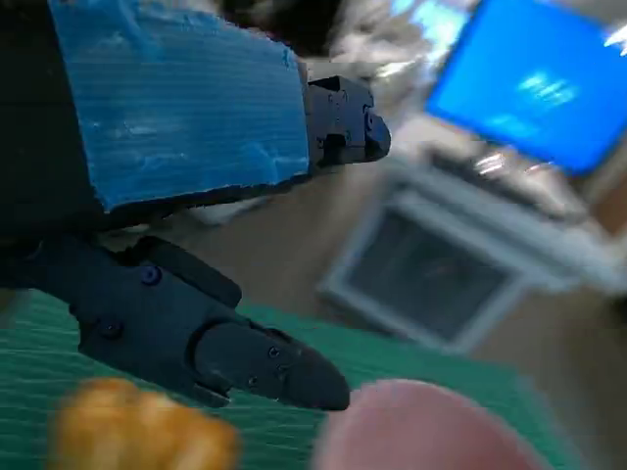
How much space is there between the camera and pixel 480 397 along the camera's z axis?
0.478m

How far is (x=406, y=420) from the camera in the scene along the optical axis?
11.97 inches

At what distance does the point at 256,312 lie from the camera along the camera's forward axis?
43.0cm

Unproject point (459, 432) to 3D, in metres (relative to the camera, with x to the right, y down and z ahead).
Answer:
(0.120, 0.158, 0.309)

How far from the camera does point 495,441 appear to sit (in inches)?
11.82

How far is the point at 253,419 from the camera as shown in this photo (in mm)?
321

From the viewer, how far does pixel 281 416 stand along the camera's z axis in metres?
0.333

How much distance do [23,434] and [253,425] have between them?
15.8 centimetres

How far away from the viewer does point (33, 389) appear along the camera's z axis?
0.881 feet

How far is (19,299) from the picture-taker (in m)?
0.320

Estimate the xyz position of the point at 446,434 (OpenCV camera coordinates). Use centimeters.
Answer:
(10.9, 16.0, 31.0)

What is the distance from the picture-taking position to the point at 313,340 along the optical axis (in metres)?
0.434

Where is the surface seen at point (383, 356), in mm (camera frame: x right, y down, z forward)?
(86, 143, 461)
